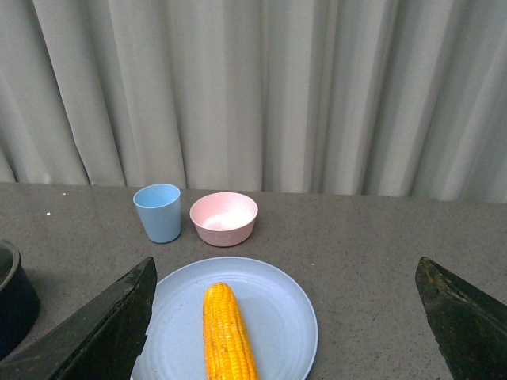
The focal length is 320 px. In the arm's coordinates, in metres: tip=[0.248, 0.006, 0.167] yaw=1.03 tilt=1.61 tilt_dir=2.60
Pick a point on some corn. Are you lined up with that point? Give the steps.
Corn: pixel (228, 333)
Spot straight below the gripper: below the image
Gap right in the image ≈ -0.042 m
Gap up in the image ≈ 0.153 m
Image right, in the arm's axes = (cos(yaw), sin(yaw)) = (cos(1.03), sin(1.03)) = (0.515, 0.857)
Image up, in the arm's axes = (-sin(yaw), cos(yaw)) = (-0.857, 0.515)
Move = gap right · image right + gap up · image up = -0.042 · (0.515, 0.857) + 0.153 · (-0.857, 0.515) = (-0.153, 0.043) m
Goal = tip + move = (0.248, 0.006) + (-0.153, 0.043) = (0.095, 0.049) m
Length of the move = √((-0.153)² + 0.043²) = 0.159 m
Lined up (within 0.02 m)? 0.159 ≥ 0.02, so no
